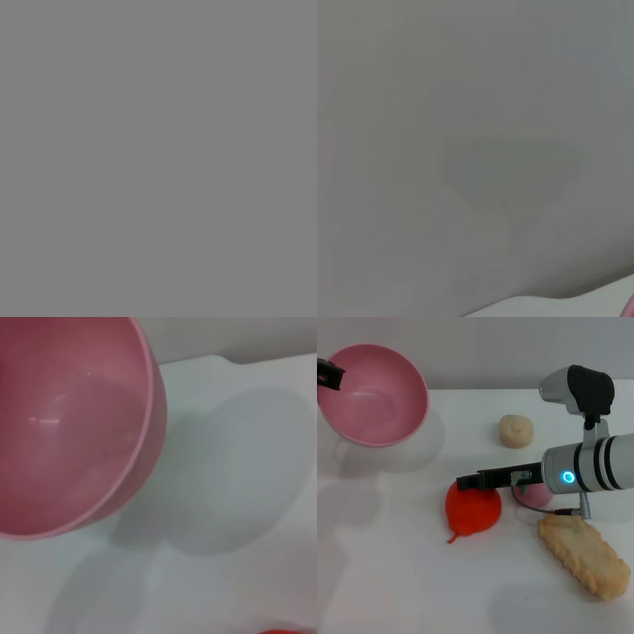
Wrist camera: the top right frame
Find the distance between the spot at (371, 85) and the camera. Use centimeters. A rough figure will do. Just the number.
27
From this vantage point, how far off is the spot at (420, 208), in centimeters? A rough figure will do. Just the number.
34
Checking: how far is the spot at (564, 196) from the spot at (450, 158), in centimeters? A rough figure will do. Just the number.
10
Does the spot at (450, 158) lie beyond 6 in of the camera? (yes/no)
Yes.
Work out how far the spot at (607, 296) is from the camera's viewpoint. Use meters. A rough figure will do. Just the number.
0.40
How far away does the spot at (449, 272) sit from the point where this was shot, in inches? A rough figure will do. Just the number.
15
